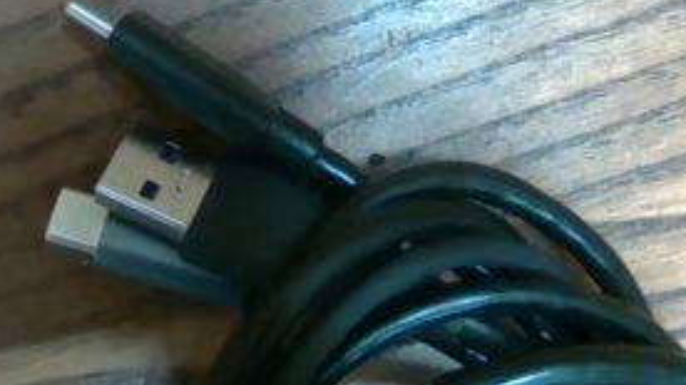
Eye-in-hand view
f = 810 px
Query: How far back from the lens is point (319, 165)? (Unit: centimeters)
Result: 10.8 cm
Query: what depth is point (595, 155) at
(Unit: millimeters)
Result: 121 mm
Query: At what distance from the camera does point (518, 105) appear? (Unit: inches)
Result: 4.6 in
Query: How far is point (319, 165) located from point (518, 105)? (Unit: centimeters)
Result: 3.1 cm
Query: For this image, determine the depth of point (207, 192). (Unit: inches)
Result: 4.1 in
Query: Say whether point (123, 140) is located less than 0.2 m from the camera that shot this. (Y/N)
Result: Y
